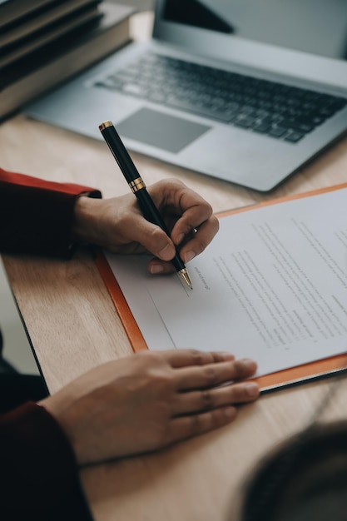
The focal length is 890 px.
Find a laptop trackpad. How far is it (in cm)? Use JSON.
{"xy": [161, 130], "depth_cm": 83.5}
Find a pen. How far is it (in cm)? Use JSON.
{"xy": [139, 189], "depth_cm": 69.0}
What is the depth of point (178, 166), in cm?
79.5
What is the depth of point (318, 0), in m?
0.830
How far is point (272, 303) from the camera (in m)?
0.633
